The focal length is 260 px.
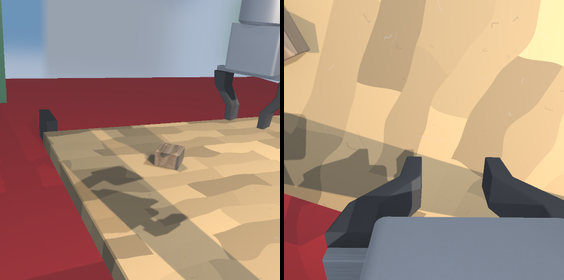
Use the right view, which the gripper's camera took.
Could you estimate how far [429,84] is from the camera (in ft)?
0.829

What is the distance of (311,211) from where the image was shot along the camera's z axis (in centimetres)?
137.4

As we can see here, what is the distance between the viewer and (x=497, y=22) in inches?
8.93

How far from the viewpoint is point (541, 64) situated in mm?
242

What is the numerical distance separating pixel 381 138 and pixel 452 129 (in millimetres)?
77

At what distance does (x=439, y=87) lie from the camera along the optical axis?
0.254 m

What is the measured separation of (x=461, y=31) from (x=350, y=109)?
5.18 inches

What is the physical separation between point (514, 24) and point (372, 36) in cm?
12.7

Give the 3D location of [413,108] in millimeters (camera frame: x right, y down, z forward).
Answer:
(-11, -32, 264)

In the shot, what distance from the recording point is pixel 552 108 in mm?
262

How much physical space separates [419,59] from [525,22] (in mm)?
99

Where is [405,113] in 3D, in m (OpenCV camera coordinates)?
(-0.019, -0.027, 0.267)

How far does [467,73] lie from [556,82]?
89 millimetres

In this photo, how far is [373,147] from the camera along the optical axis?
28.5cm

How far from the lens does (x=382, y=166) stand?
0.296m

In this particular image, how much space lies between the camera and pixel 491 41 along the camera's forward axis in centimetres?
23.4

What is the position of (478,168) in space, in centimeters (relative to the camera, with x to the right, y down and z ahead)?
(6.2, 3.3, 29.6)
